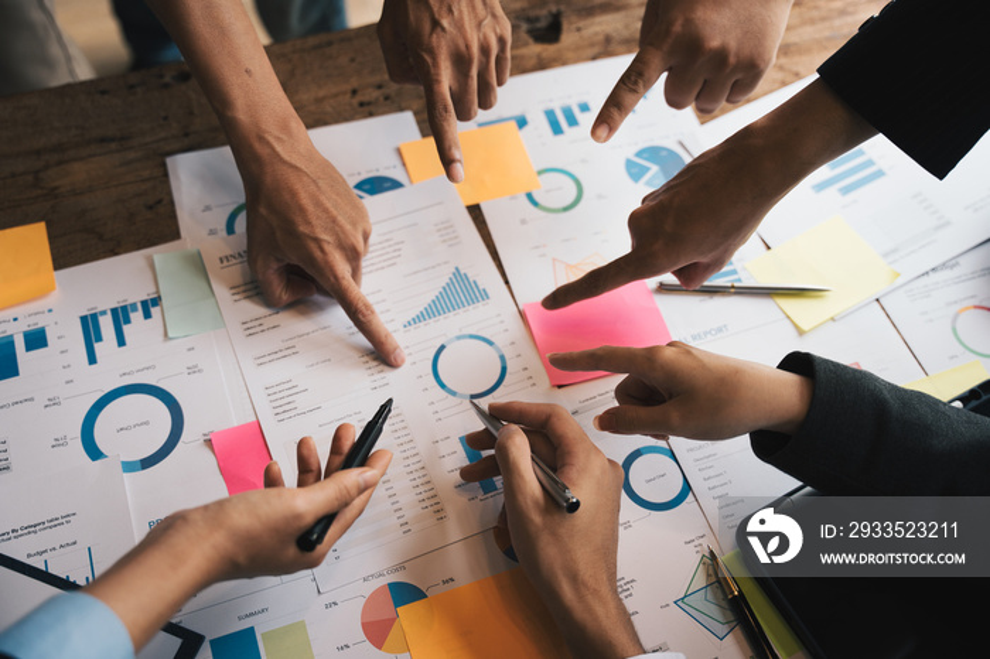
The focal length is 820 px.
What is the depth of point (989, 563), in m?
0.508
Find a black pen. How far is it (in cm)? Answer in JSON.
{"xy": [348, 464], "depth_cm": 51.4}
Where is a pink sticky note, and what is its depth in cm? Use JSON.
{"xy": [597, 327], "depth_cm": 61.9}
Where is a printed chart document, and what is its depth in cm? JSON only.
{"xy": [355, 381], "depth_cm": 58.2}
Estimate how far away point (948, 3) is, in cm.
53.3
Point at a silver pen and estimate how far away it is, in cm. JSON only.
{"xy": [744, 289], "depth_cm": 64.0}
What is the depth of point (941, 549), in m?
0.517
